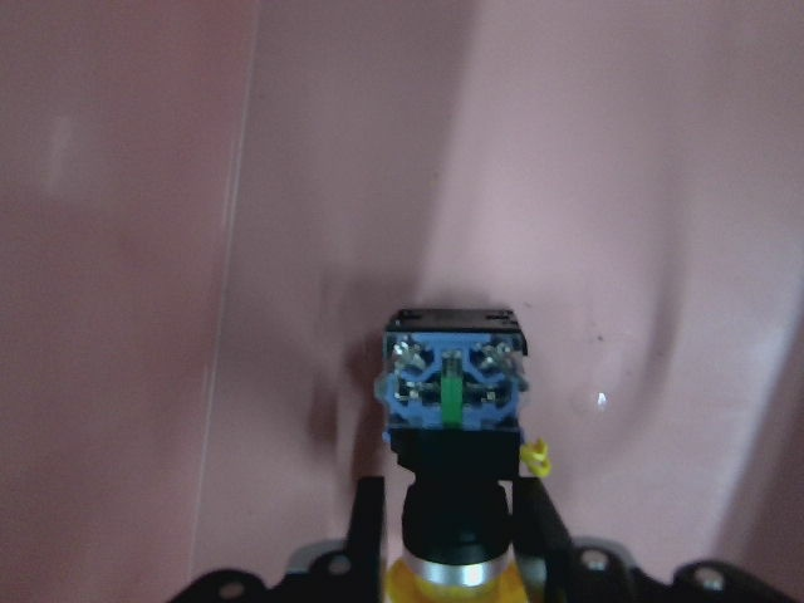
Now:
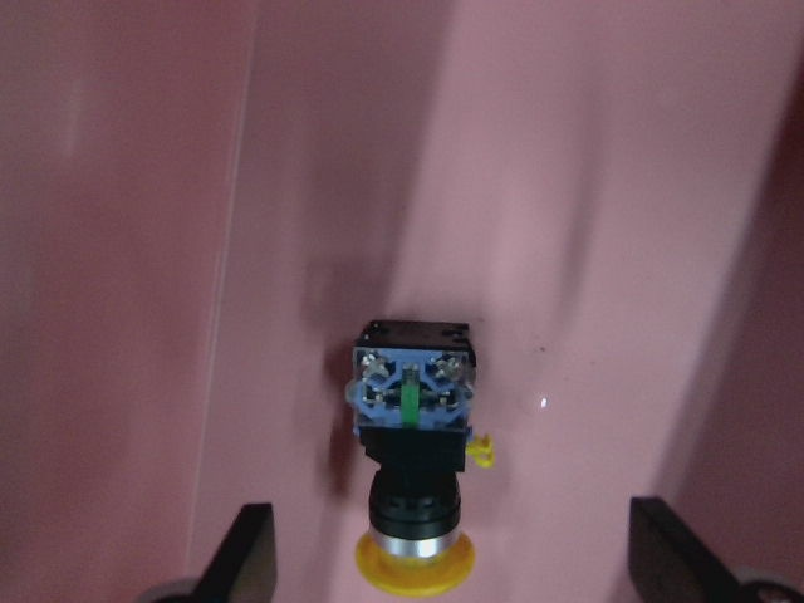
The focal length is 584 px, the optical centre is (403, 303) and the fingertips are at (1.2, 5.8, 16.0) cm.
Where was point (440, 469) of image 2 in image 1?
[488, 479]
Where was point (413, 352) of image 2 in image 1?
[455, 336]
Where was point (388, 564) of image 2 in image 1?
[427, 595]
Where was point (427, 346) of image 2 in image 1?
[472, 328]
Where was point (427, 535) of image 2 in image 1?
[474, 560]
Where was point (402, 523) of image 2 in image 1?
[443, 544]
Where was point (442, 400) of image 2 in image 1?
[490, 394]
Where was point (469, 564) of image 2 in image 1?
[521, 596]
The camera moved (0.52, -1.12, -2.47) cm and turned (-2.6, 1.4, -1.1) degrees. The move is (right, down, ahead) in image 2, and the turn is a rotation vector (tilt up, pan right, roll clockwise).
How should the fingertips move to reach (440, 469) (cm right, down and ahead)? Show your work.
In image 1: (488, 479)
Lens distortion: small
Without the rotation = (488, 479) rotated by (2.6, -1.4, 1.1) degrees = (469, 451)
Shift in x = 469 - 440 = 29 px
Pixels from centre = 469 - 403 = 66 px
Depth = (focal length * move right - pixels from centre * move ahead) / shift = (584 * 0.52 - 66 * (-2.47)) / 29 = (303.68 - (-163.02)) / 29 = 466.7 / 29 = 16.1 cm
Right of the camera = (x - centre x) * depth / focal length = (440 - 403) * 16.1 / 584 = 1.0 cm
Down from the camera = (y - centre y) * depth / focal length = (469 - 303) * 16.1 / 584 = 4.6 cm
Offset = (right, down, depth) - fingertips = (1.0, 4.6, 16.1) - (1.2, 5.8, 16.0) = (-0.2, -1.2, 0.1) cm
Would closing now pinch that exact spot? maybe
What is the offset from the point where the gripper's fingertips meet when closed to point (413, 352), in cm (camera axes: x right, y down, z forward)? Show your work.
In image 1: (455, 336)
Lens distortion: small
Without the rotation = (455, 336) rotated by (2.6, -1.4, 1.1) degrees = (440, 310)
Shift in y = 310 - 352 = -42 px
Pixels from centre = 310 - 303 = 7 px
Depth = (focal length * move down - pixels from centre * move ahead) / shift = (584 * (-1.12) - 7 * (-2.47)) / (-42) = (-654.08 - (-17.29)) / (-42) = -636.79 / (-42) = 15.2 cm
Right of the camera = (x - centre x) * depth / focal length = (413 - 403) * 15.2 / 584 = 0.3 cm
Down from the camera = (y - centre y) * depth / focal length = (352 - 303) * 15.2 / 584 = 1.3 cm
Offset = (right, down, depth) - fingertips = (0.3, 1.3, 15.2) - (1.2, 5.8, 16.0) = (-0.9, -4.5, -0.8) cm
Would closing now pinch that exact spot? no
